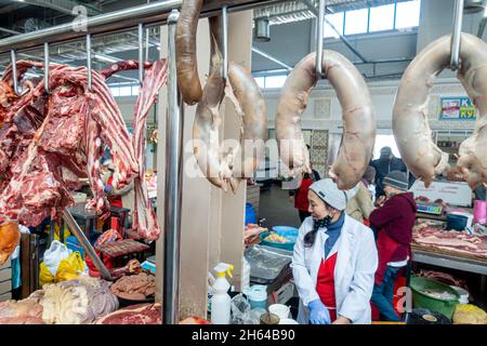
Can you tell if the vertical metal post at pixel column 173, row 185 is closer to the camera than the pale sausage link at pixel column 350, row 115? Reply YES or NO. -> NO
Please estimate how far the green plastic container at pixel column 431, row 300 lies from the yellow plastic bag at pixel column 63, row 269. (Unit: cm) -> about 269.1 cm
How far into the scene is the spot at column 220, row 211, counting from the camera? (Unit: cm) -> about 187.5 cm
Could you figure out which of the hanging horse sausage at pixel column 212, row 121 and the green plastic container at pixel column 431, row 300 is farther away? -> the green plastic container
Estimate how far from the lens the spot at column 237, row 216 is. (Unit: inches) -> about 73.8 in
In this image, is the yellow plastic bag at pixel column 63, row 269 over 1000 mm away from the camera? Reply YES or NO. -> YES
